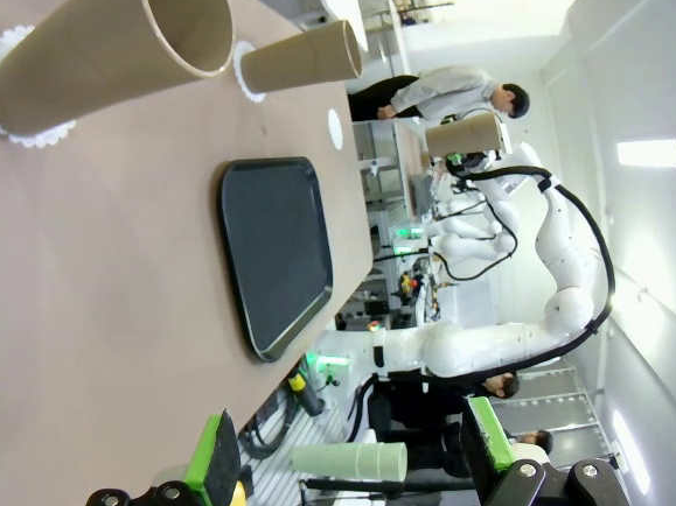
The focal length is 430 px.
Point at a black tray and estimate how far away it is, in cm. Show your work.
Position in the image: (272, 220)
Opposite edges: (261, 160), (293, 337)
Span in the image = sqrt((293 - 261)^2 + (337 - 160)^2) = 180 px
Physical span: about 26.0 cm
Distance = focal length * physical span / span in the image = 430 * 26.0 / 180 = 62.1 cm
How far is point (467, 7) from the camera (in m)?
3.494
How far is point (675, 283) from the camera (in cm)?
209.7
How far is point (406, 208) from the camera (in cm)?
237.9
